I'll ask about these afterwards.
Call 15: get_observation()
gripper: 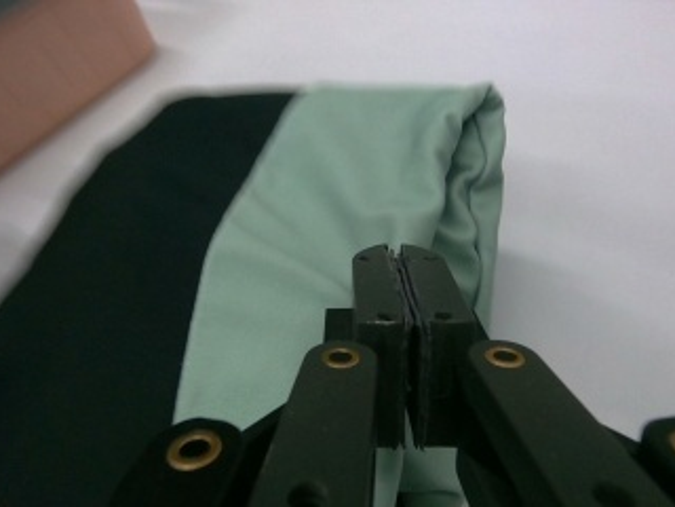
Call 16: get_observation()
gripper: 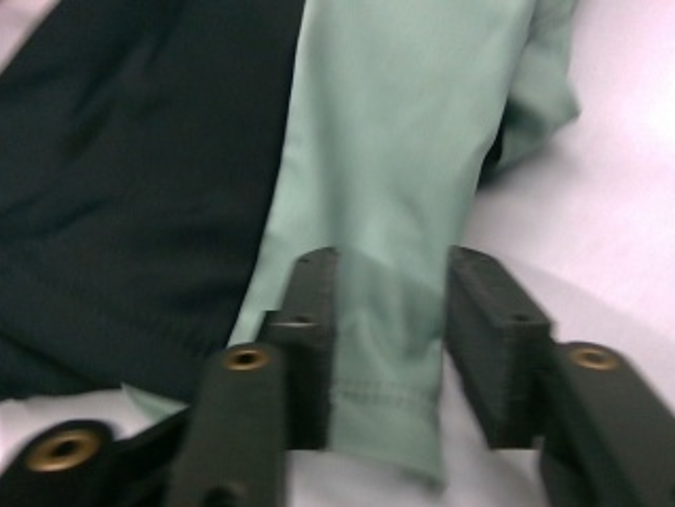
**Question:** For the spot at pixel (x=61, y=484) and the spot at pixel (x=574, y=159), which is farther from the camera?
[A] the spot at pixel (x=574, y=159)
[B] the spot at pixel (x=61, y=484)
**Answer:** A

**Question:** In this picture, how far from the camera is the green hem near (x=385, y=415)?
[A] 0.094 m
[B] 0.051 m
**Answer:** A

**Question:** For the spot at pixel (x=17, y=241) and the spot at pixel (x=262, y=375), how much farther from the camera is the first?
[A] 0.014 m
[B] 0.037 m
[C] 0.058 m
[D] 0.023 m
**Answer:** C

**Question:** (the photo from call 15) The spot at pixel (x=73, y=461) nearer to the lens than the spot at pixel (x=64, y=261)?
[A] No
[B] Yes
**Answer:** B

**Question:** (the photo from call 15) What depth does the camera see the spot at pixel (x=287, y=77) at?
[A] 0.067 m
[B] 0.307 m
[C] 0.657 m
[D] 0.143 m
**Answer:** B

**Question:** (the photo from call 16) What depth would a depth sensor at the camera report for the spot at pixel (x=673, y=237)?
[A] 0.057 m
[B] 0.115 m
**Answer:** B

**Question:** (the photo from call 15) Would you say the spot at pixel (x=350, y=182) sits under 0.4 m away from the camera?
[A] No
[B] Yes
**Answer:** B

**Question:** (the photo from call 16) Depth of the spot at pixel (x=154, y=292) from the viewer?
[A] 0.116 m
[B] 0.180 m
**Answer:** A

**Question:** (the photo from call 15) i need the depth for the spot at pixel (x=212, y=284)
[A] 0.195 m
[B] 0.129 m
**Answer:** A

